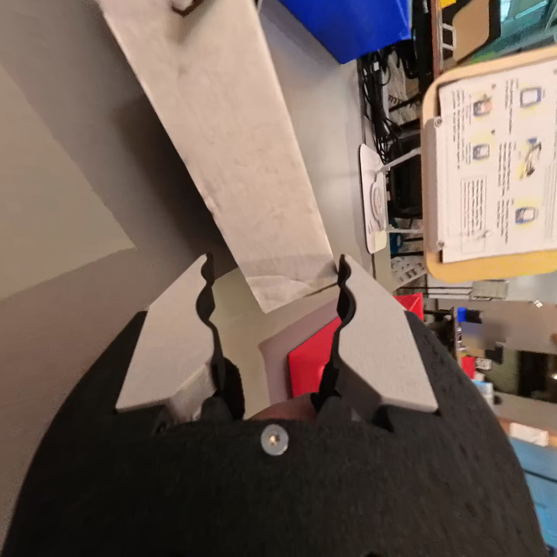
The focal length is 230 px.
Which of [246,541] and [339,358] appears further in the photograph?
[339,358]

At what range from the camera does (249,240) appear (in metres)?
0.129

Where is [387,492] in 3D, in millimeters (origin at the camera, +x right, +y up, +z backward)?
(20, -39, -43)

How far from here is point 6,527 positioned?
10.2cm

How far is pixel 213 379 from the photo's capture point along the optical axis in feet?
0.236

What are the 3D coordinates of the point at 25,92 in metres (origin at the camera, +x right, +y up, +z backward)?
(-0.118, 0.087, -0.109)

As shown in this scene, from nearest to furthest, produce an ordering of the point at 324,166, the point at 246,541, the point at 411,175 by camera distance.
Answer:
the point at 246,541
the point at 324,166
the point at 411,175

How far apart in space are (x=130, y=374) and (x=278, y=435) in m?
0.046

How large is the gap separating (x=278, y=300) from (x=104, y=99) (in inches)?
6.02

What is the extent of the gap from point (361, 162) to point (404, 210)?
1412 mm

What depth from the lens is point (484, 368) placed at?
4.367m

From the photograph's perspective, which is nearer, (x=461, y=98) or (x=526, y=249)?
(x=461, y=98)

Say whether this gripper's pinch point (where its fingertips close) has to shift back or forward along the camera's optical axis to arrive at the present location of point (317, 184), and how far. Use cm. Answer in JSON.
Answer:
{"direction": "forward", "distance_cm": 18.0}

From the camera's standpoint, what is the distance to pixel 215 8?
3.46 inches

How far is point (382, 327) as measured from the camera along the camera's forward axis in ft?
0.269

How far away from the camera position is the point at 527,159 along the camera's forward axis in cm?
37.5

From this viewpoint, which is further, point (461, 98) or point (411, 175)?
point (411, 175)

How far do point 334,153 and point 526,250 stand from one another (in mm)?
372

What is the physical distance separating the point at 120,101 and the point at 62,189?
66 millimetres

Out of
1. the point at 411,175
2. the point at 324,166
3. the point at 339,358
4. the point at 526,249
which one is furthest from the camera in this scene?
the point at 411,175

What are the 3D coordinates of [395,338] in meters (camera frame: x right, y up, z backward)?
(0.039, -0.020, -0.078)

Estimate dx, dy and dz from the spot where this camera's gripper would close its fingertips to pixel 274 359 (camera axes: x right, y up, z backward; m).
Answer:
(-0.004, -0.102, -0.099)

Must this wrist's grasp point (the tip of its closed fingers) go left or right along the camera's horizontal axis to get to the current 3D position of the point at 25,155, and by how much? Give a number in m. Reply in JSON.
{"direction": "left", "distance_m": 0.117}

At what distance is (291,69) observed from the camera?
28.4cm

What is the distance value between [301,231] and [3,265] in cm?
13.8

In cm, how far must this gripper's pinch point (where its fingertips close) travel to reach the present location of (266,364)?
13.7

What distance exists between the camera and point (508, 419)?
4.445m
